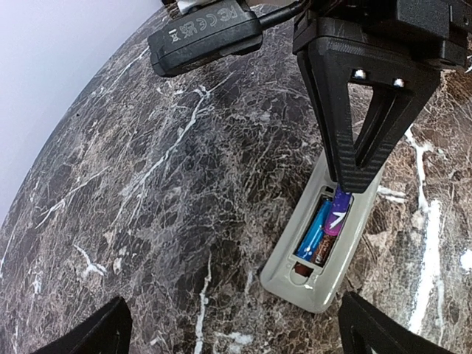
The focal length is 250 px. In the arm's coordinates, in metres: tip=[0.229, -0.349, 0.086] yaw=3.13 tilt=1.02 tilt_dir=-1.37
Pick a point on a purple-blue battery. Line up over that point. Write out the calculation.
Purple-blue battery: at (336, 217)
Where the gripper would land: (272, 314)
Offset right in the image ≈ 0.049 m
Offset up in the image ≈ 0.051 m
Image right, in the arm's axes = (cos(yaw), sin(yaw)) = (cos(3.13), sin(3.13)) = (-1.000, 0.012)
Image up, in the arm's axes = (-sin(yaw), cos(yaw)) = (-0.012, -1.000)
Move = offset right · image right + offset up · image up = 0.049 · (-1.000, 0.012) + 0.051 · (-0.012, -1.000) = (-0.050, -0.050) m
Goal = tip + move = (0.229, -0.349) + (-0.050, -0.050) = (0.179, -0.399) m
Distance to move = √((-0.050)² + (-0.050)²) = 0.071 m
Lined up to begin with (within 0.02 m)? 0.071 ≥ 0.02, so no
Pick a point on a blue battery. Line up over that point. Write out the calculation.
Blue battery: at (313, 236)
Where the gripper would land: (272, 314)
Offset right in the image ≈ 0.034 m
Offset up in the image ≈ 0.045 m
Image right, in the arm's axes = (cos(yaw), sin(yaw)) = (cos(3.13), sin(3.13)) = (-1.000, 0.012)
Image up, in the arm's axes = (-sin(yaw), cos(yaw)) = (-0.012, -1.000)
Move = offset right · image right + offset up · image up = 0.034 · (-1.000, 0.012) + 0.045 · (-0.012, -1.000) = (-0.035, -0.045) m
Goal = tip + move = (0.229, -0.349) + (-0.035, -0.045) = (0.194, -0.394) m
Distance to move = √((-0.035)² + (-0.045)²) = 0.057 m
Lined up to begin with (within 0.02 m)? 0.057 ≥ 0.02, so no
